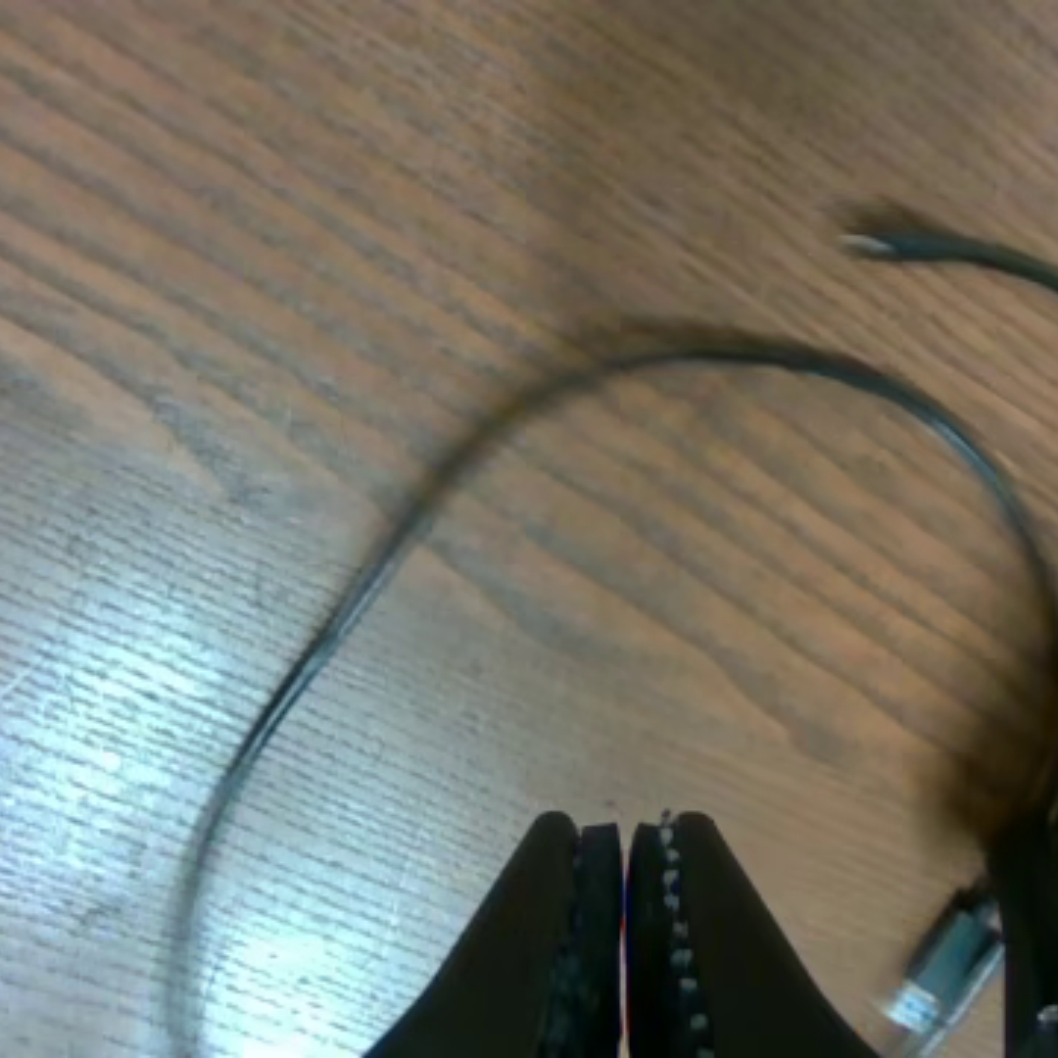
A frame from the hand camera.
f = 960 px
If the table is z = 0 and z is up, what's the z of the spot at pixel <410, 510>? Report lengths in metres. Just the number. 0.000
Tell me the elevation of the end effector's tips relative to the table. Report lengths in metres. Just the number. 0.148
